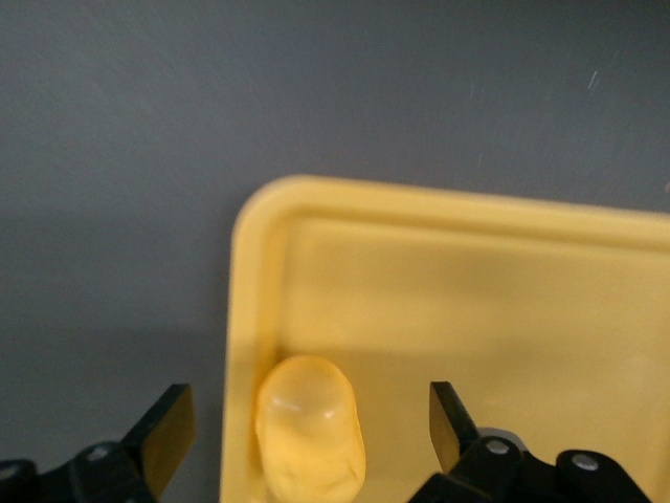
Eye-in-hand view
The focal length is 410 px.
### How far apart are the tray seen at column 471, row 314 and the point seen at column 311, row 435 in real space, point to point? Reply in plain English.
Estimated: 121 mm.

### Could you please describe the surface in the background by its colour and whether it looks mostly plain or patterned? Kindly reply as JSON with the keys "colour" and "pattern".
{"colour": "dark grey", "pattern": "mostly plain"}

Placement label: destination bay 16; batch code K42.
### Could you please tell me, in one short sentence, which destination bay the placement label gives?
The label gives destination bay 16.

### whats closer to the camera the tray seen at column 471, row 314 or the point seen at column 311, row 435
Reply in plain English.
That's the point seen at column 311, row 435.

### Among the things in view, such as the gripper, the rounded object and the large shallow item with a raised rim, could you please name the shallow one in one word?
Tray

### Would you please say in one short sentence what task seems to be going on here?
The gripper seems to be picking up or placing a rounded object at the tray.

